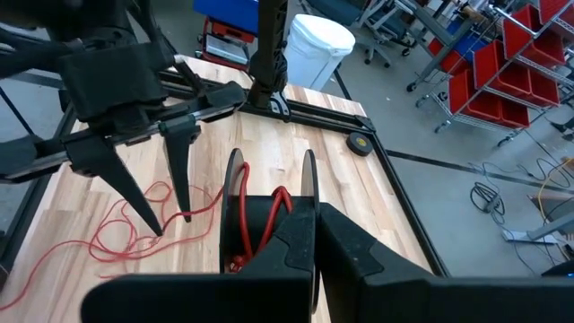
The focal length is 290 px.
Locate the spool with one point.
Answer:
(269, 215)

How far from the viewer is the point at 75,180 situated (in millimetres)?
447

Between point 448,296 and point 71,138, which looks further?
point 71,138

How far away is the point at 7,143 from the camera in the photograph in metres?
0.182

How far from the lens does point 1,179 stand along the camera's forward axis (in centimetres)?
17.7

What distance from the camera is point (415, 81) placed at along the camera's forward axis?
11.220 ft

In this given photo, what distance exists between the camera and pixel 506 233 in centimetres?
225.5

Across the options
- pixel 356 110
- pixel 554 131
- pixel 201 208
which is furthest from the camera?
pixel 554 131

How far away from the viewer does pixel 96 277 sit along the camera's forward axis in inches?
14.85

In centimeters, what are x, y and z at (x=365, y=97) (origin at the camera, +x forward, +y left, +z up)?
(286.4, -76.3, 64.7)

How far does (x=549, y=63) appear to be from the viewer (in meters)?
2.564

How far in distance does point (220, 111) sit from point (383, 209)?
0.550 m

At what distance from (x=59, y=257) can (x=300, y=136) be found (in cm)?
53.6

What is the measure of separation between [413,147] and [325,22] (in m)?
1.369

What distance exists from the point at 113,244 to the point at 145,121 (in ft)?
0.951

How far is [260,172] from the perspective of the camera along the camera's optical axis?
24.29 inches

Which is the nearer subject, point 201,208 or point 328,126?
point 201,208

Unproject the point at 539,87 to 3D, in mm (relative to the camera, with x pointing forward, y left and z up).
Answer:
(2904, -2537, 762)
